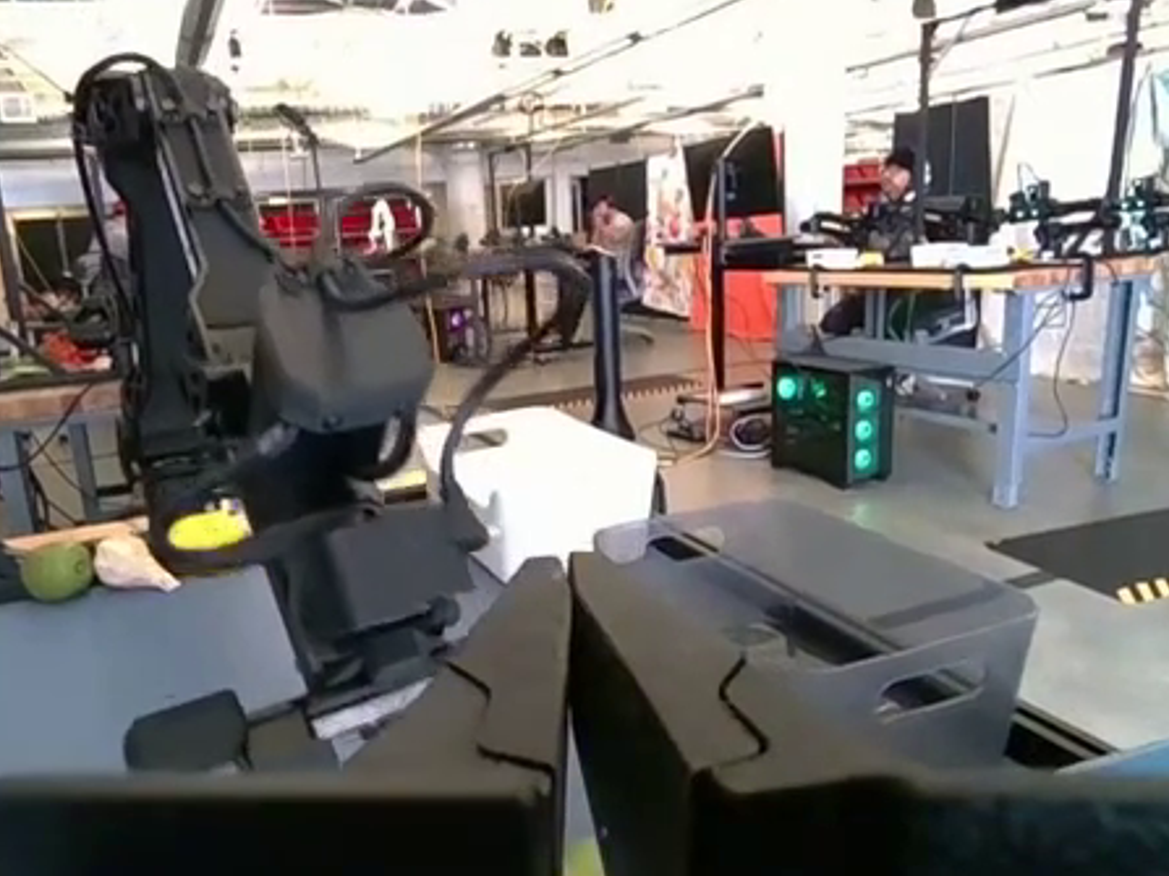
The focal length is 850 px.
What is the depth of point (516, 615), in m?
0.085
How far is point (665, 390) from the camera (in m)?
4.621
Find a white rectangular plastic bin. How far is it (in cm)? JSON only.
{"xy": [587, 495], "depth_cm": 63.7}
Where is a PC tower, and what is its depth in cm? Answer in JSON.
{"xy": [830, 393], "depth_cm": 356.7}
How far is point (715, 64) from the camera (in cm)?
509.6
